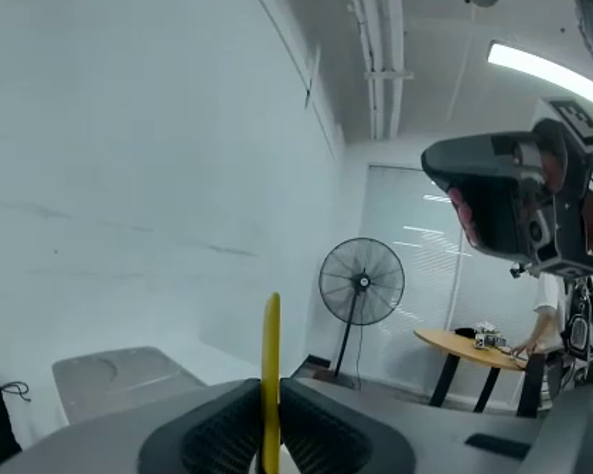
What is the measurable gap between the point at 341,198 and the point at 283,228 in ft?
4.876

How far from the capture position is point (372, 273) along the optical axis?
1942 millimetres

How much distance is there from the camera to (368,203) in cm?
241.1

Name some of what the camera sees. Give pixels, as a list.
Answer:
- thin yellow strip (272, 381)

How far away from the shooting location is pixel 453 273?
203.0 cm

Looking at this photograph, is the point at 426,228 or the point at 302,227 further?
the point at 426,228

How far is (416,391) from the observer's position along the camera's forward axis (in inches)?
73.42

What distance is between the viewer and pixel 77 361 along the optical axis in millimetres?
195

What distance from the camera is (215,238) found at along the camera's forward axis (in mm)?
667

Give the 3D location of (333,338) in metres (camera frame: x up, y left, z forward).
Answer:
(-1.126, -0.437, 2.216)

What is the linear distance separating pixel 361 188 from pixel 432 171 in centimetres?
239.2

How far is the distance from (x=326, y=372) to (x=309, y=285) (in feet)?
3.586

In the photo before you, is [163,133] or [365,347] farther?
[365,347]

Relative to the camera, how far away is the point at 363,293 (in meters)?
1.926

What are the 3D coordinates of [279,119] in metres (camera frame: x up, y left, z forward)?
(0.577, 0.071, 1.012)

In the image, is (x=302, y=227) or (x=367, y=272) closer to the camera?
(x=302, y=227)

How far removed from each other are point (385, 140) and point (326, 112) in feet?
3.509

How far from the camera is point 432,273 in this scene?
209.6 centimetres
